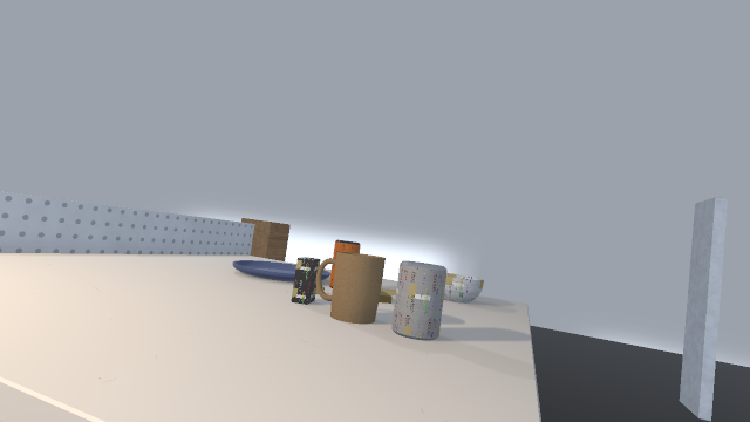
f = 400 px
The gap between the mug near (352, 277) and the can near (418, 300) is 0.036 metres.
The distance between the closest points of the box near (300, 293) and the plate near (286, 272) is 0.190 metres.
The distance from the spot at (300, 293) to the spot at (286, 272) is 0.425 metres.
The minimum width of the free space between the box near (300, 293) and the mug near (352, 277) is 0.037 metres.
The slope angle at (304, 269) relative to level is 90°.
